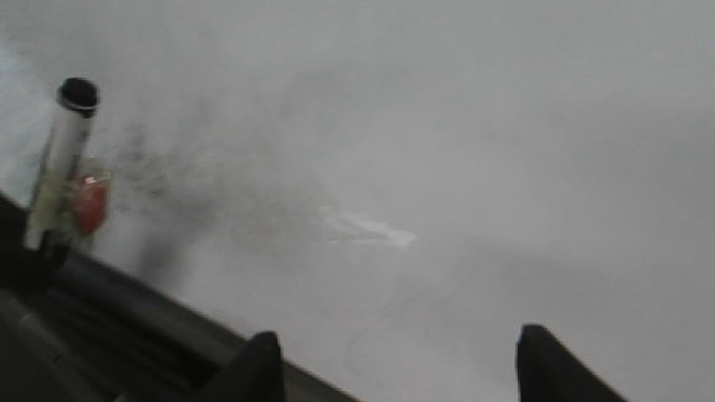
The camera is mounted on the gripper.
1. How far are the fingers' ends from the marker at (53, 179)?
226 millimetres
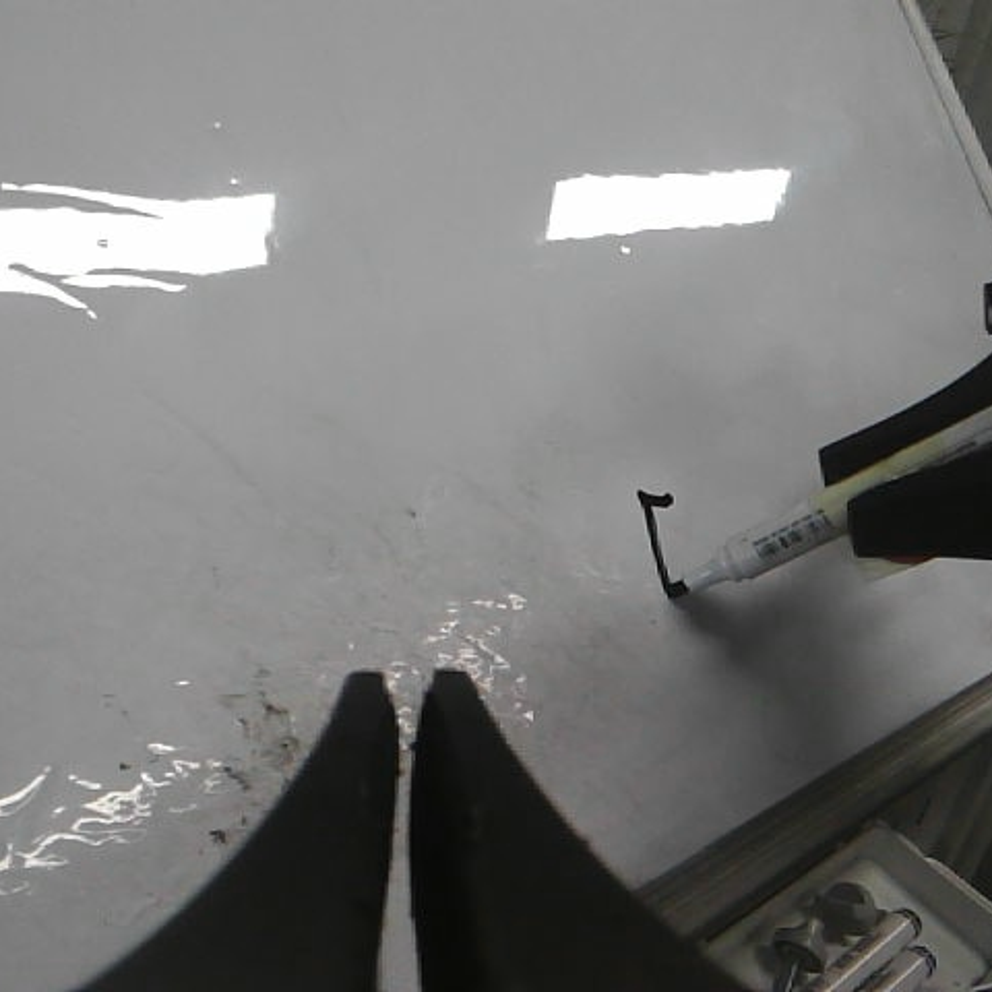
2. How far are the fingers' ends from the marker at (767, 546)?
243 millimetres
